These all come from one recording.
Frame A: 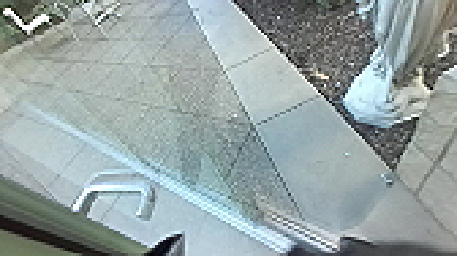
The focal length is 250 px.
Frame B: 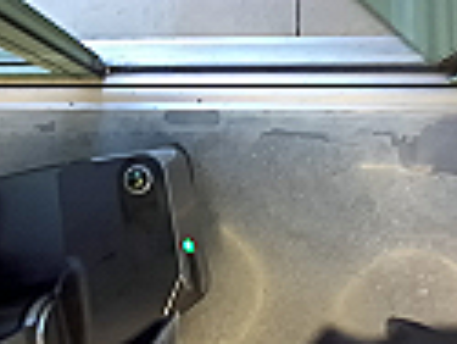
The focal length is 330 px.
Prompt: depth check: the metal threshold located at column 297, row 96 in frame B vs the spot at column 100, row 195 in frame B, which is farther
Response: The metal threshold located at column 297, row 96 in frame B

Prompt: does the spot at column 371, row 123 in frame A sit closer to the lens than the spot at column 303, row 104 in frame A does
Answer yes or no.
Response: Yes

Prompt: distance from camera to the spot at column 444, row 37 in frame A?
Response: 44.3 inches

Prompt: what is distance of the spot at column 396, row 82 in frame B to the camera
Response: 33.9 inches

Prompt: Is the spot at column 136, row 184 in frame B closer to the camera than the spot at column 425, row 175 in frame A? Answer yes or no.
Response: Yes

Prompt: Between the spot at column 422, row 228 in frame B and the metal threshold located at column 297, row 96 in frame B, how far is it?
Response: 18.9 inches

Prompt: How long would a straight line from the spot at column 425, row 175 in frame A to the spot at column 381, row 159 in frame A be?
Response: 7.3 inches

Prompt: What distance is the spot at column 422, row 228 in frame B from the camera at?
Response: 33.8 inches

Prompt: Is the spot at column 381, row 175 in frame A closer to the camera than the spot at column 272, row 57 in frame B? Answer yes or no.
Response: No

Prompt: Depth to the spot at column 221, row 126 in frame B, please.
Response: 36.1 inches

